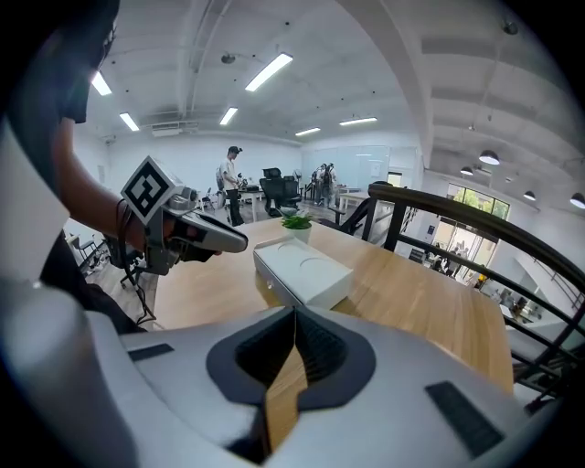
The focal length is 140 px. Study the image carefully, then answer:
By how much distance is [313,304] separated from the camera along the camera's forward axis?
0.240 meters

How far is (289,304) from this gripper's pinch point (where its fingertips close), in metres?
0.193

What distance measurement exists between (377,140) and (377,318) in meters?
5.940

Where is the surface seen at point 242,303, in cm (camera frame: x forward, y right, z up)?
(30.6, -12.5, -16.3)

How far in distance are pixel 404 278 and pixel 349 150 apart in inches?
228.40

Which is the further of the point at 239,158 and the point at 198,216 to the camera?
the point at 239,158

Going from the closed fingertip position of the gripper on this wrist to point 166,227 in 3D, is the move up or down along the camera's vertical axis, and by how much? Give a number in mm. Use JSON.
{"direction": "up", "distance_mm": 65}

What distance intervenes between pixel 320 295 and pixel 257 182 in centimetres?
590.9

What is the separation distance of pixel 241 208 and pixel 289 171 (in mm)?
3035

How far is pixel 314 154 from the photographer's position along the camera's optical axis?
5567 mm

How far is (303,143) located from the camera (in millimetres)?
5814

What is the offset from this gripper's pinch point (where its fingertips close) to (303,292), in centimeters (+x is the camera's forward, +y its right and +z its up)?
(14.7, 2.4, -5.4)

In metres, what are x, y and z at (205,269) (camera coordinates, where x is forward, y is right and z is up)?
(0.412, -0.300, -0.112)

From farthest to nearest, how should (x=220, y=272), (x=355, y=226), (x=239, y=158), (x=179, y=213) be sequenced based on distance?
1. (x=239, y=158)
2. (x=355, y=226)
3. (x=220, y=272)
4. (x=179, y=213)

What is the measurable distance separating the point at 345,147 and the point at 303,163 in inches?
78.98

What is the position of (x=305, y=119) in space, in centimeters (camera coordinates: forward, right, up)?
(461.8, 47.0, 475.0)

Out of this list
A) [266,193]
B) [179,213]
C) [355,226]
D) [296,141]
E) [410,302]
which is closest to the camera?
[179,213]

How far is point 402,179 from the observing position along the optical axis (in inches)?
154.24

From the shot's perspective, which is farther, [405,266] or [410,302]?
[405,266]

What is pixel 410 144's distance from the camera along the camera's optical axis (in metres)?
3.313

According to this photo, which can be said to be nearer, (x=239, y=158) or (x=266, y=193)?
(x=266, y=193)

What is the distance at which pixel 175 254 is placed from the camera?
168 millimetres

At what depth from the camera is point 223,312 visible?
27.6 cm

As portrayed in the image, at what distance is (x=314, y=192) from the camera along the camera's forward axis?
4808 mm

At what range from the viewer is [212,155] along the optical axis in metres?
4.295

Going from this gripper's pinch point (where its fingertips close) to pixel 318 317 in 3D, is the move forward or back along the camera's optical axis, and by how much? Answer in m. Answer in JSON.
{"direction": "back", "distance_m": 0.027}

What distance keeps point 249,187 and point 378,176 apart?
14.614ft
